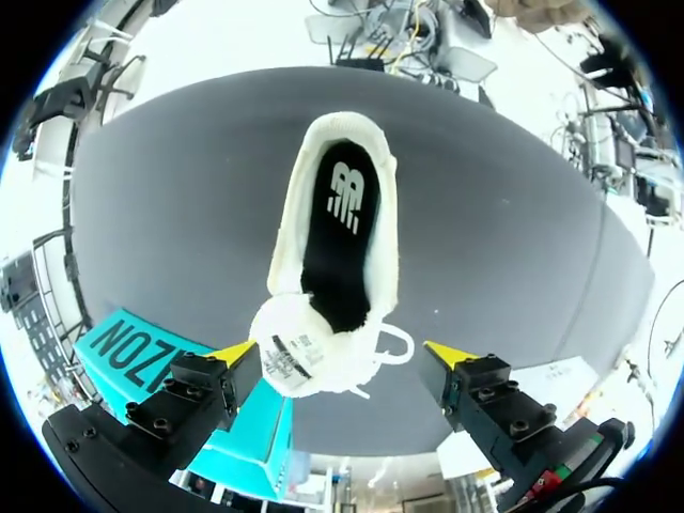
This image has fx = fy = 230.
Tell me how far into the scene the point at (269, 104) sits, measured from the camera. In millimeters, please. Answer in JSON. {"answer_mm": 196}
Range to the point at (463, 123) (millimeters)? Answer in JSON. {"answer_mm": 195}
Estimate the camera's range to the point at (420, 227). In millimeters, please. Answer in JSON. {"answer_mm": 233}
